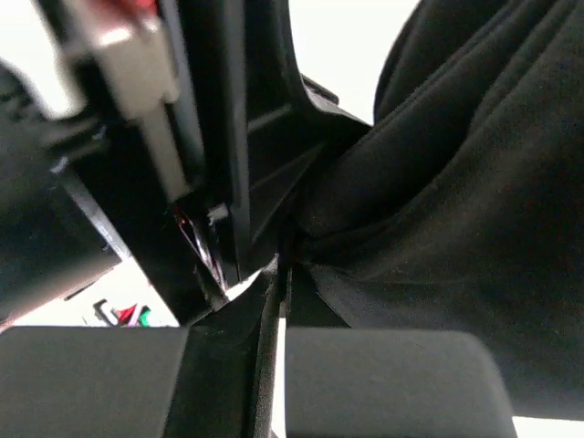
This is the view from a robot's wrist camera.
Tell me if point (x=340, y=134) is beyond 6.6 centimeters from the camera. Write 1 for yes and 0 for no. Answer: 1
Tell me how far into the scene point (x=351, y=128) sits, measured from the camera. Tell me briefly. Answer: Looks like 12.2 centimeters.
Calculate the distance from point (x=351, y=128) to point (x=245, y=333). Tell me briefly. Answer: roughly 7.9 centimeters
